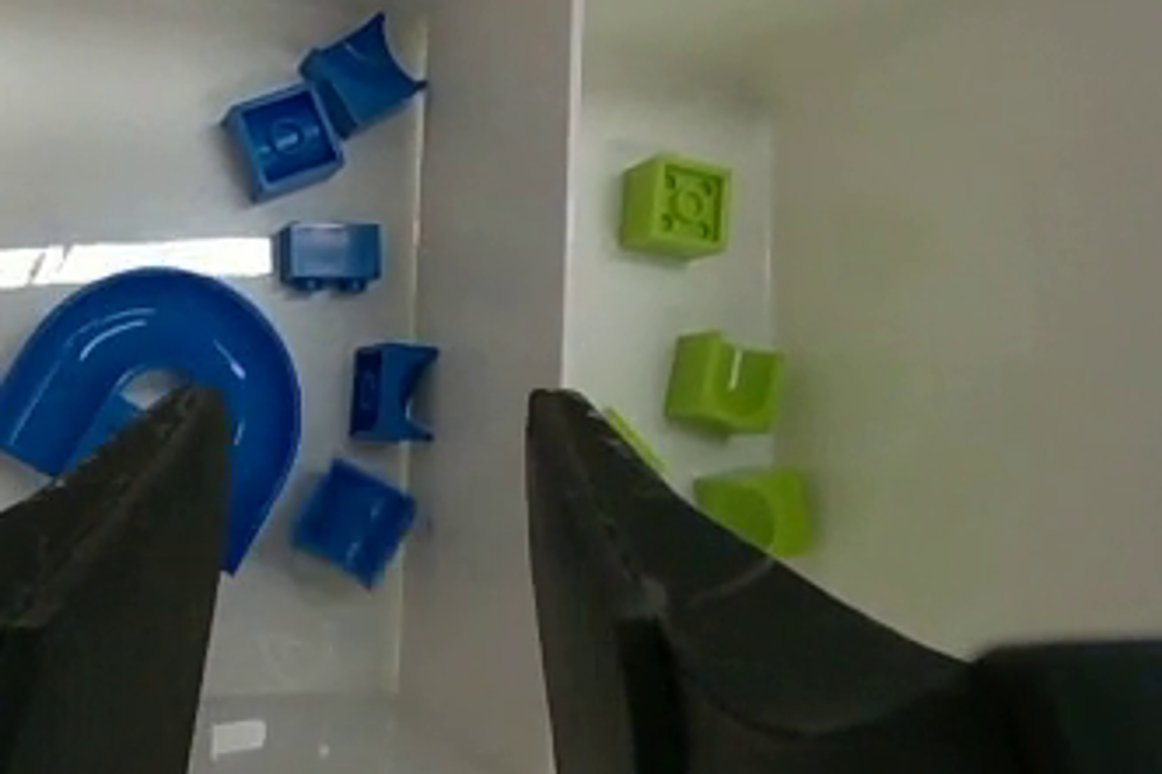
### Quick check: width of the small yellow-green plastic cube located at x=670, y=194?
Approximately 21 mm.

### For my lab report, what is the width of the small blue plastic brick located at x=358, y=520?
Approximately 17 mm.

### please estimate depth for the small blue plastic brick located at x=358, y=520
Approximately 230 mm.

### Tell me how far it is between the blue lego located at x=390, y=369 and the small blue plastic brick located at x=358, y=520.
Approximately 26 mm.

